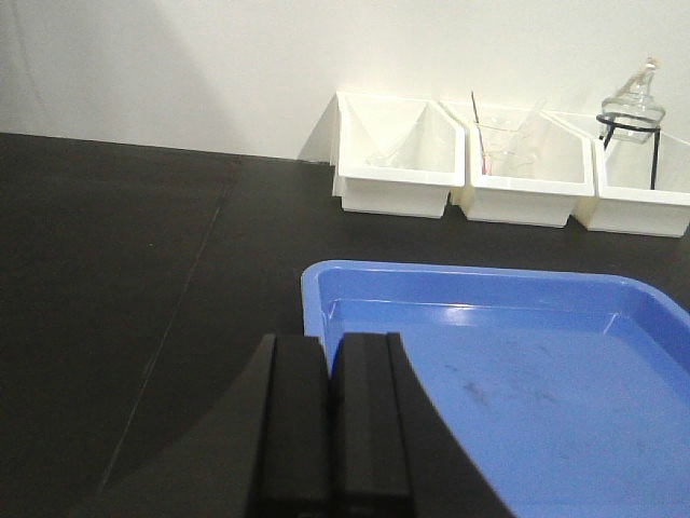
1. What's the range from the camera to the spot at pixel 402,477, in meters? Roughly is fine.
0.07m or so.
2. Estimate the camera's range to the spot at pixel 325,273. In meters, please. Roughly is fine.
Maybe 0.47m.
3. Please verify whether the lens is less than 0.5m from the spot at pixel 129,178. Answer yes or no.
no
